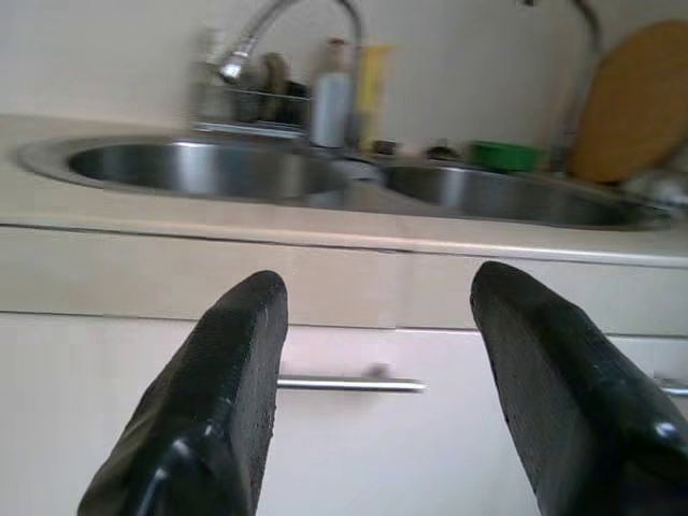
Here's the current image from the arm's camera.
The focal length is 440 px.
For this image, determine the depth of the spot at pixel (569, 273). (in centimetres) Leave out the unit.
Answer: 37.1
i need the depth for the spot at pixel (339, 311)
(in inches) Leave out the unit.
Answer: 14.1
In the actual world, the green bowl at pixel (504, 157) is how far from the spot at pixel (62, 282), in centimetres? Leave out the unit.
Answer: 75.2
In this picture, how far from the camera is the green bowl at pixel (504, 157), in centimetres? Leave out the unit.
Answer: 82.9
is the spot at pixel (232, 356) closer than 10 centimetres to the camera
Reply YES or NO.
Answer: YES.
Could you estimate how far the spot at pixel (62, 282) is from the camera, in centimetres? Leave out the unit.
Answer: 32.0
